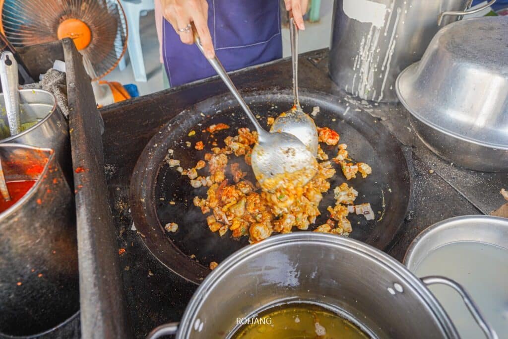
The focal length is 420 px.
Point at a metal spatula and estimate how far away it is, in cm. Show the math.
Position in the image: (272, 143)
Opposite edges: (193, 27), (302, 184)
Apparent size = √((302 − 193)² + (184 − 27)²) = 191 px
Actual size ≈ 32.7 cm
Depth = focal length × actual size / apparent size = 420 × 32.7 / 191 = 71.9 cm
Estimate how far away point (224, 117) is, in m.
0.87
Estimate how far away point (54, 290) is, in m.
0.53
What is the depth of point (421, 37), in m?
0.78
